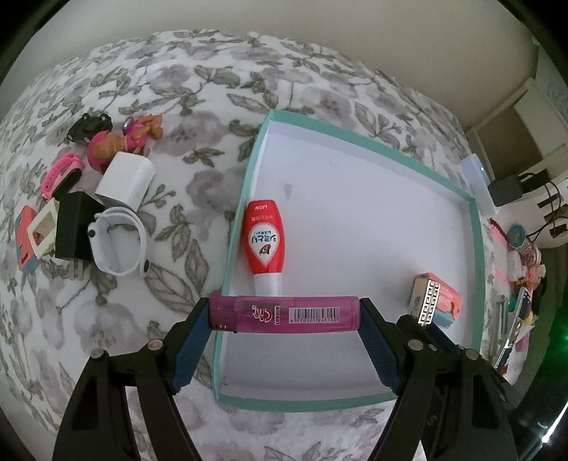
(1) If you measured from the camera, would the knife seen at x=445, y=299 or the floral bedspread seen at x=199, y=88 be closer?
Solution: The nearer one is the knife.
(2) Of the white charger seen at x=125, y=178 and the point at x=442, y=307, which is a longer way from the camera?
Solution: The point at x=442, y=307 is more distant.
(3) With the red-and-white bottle seen at x=263, y=245 as zero, what's the depth of the point at x=440, y=148?
Solution: Estimated 119 millimeters.
(4) Let me know the depth of the white watch seen at x=119, y=245.
Solution: It's about 146 millimeters away.
(5) What's the depth to the purple lighter seen at x=284, y=314?
Solution: The camera is 106 millimeters from the purple lighter seen at x=284, y=314.
(6) How far into the scene is the silver lighter seen at x=427, y=301, counting from the camera?
Solution: About 152 millimeters from the camera.
(7) Need the closer of the point at x=123, y=108 and the point at x=189, y=349 to the camera.
Solution: Closer: the point at x=189, y=349
